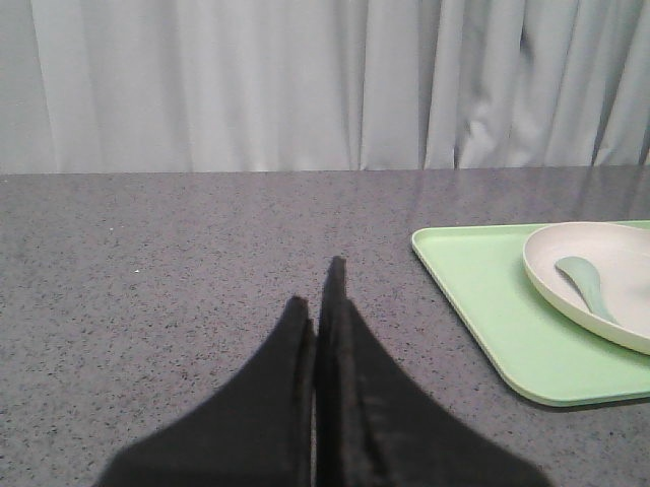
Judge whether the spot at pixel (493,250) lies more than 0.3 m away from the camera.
yes
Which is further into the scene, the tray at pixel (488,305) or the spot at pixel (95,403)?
the tray at pixel (488,305)
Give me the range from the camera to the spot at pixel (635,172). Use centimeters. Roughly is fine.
Roughly 85 cm from the viewpoint.
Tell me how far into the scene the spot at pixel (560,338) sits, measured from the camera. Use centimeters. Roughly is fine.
It's 42 cm away.
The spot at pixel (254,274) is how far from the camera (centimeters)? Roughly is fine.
The camera is 50 cm from the spot at pixel (254,274).
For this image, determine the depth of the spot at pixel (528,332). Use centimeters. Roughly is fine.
That's 43 cm.
